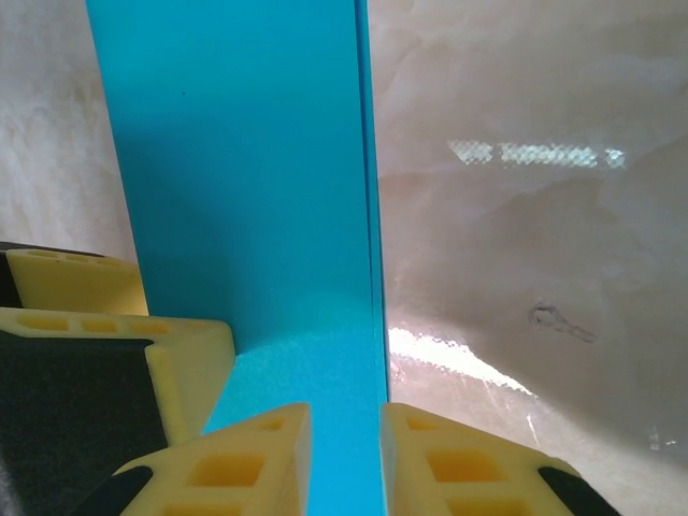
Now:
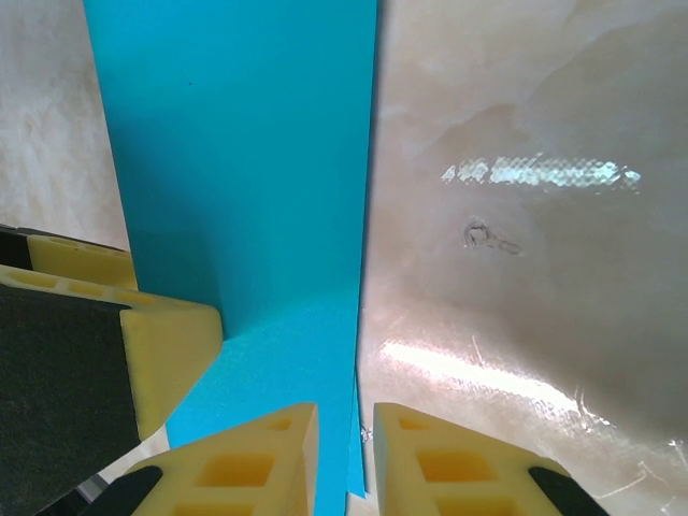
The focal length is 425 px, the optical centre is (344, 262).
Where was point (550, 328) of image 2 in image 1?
[626, 426]
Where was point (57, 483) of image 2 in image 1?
moved
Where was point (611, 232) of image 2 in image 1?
out of view
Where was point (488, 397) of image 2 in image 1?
hidden
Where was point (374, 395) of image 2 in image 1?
hidden
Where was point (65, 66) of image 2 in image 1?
[50, 69]
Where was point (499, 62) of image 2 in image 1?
[586, 128]
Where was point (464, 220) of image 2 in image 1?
[529, 299]
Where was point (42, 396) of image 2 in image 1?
moved
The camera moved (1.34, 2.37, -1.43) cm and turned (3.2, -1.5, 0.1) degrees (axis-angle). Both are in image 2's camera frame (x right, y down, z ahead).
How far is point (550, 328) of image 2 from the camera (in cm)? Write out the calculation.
Match in image 1: (626, 426)
Lens distortion: small
With the camera's turn undone = (626, 426) rotated by (-3.2, 1.5, -0.1) degrees = (650, 457)
Parallax in y = 457 − 328 = 129 px
Pixels from centre = 457 − 262 = 195 px
Depth = (focal length × move down − pixels from centre × move ahead) ÷ parallax = (425 × 2.37 − 195 × (-1.43)) ÷ 129 = (1007.25 − (-278.85)) ÷ 129 = 1286.1 ÷ 129 = 10.0 cm
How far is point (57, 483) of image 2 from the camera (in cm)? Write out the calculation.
Match in image 1: it moved, so can't triangulate
Depth ≈ 9.1 cm
